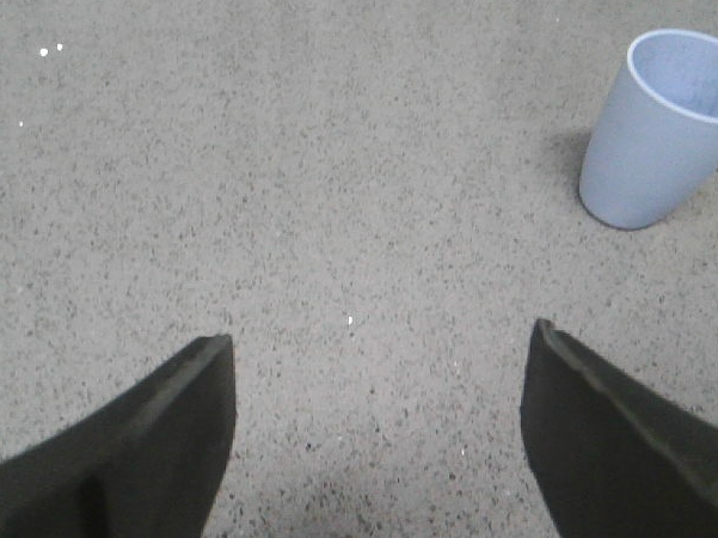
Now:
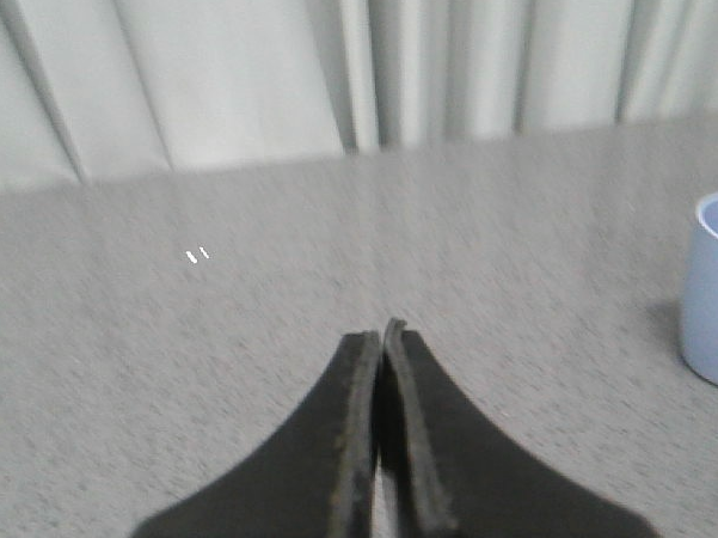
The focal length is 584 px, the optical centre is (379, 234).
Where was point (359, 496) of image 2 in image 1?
on the gripper
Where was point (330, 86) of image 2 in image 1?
out of view
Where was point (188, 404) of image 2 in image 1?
[50, 233]
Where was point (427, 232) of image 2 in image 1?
[332, 36]
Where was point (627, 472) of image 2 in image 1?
[506, 308]
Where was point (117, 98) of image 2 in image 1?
out of view
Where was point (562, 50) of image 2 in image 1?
out of view
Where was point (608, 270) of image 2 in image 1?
[521, 94]
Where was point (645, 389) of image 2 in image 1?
[536, 225]
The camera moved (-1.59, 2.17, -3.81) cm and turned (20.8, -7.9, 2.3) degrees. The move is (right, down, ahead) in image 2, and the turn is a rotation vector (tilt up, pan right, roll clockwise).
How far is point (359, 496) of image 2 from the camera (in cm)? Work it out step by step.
Same point in image 1: it moves with the camera, so can't triangulate
Estimated depth ~ 7.3 cm
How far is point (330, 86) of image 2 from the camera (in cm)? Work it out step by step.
Same point in image 1: out of view, so can't triangulate
Estimated depth ~ 66.1 cm
